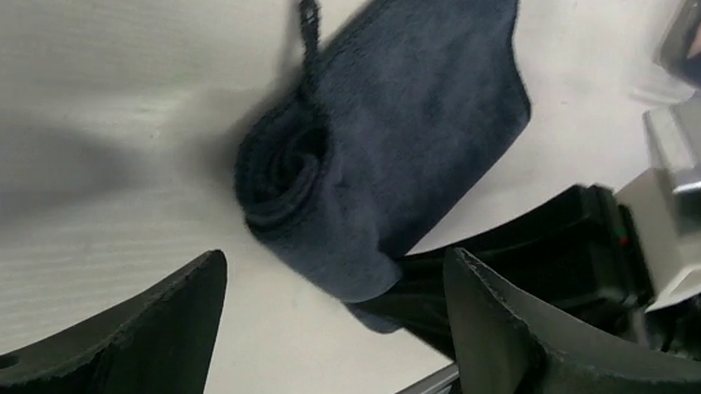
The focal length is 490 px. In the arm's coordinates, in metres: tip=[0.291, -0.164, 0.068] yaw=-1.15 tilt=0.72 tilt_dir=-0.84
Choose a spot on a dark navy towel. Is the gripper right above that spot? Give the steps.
Dark navy towel: at (398, 116)
Where the gripper would land: (247, 172)
Error right in the image: about 0.082 m
Error up in the image: about -0.009 m, ignoring height (the point only appears above the landing spot because of the viewpoint)
Image right, in the arm's axes = (cos(yaw), sin(yaw)) = (cos(-1.15), sin(-1.15)) = (0.408, -0.913)
Image up, in the arm's axes = (-sin(yaw), cos(yaw)) = (0.913, 0.408)
Move = error right * image right + error up * image up = 0.082 * (0.408, -0.913) + (-0.009) * (0.913, 0.408) = (0.025, -0.079) m
Target = tip + move = (0.291, -0.164) + (0.025, -0.079) = (0.316, -0.243) m
Length of the move = sqrt(0.025^2 + (-0.079)^2) = 0.083 m
Lined up (within 0.02 m)? 0.083 >= 0.02, so no
